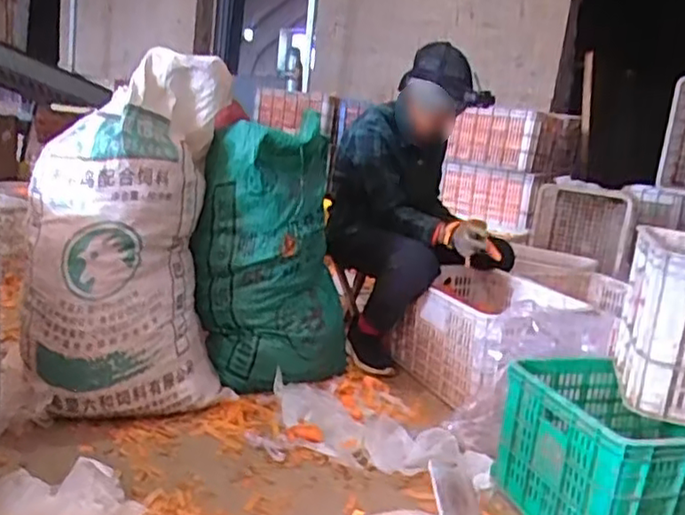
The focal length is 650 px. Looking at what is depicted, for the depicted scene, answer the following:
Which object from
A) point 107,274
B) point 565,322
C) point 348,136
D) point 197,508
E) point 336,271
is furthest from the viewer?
point 336,271

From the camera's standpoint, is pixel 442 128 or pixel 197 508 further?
pixel 442 128

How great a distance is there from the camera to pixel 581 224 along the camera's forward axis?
2789 mm

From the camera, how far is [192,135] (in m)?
1.496

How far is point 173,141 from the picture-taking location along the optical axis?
1.464m

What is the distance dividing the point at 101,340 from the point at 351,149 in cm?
100.4

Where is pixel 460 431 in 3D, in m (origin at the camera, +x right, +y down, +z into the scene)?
(0.262, 0.387, 1.456)

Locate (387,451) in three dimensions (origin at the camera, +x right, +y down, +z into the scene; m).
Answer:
(0.094, 0.407, 1.372)

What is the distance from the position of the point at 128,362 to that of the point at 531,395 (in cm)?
80.9

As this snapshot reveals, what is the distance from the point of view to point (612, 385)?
1.357 metres

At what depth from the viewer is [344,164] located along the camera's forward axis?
213.4 centimetres

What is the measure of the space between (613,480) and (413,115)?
1285mm

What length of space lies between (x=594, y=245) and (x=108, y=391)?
2127 millimetres

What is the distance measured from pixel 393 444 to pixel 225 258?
0.573 metres

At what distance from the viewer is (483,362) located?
1.486m

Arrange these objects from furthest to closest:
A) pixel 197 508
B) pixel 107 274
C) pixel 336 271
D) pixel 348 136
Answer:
pixel 336 271
pixel 348 136
pixel 107 274
pixel 197 508

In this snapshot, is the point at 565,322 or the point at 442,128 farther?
the point at 442,128

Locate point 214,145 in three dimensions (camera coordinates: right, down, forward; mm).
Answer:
(-299, -262, 1523)

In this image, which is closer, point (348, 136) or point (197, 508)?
point (197, 508)

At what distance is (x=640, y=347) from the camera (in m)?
1.100

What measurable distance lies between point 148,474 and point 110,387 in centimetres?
21.1

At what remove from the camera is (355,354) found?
1903 mm

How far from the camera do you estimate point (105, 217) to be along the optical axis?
1.327 m
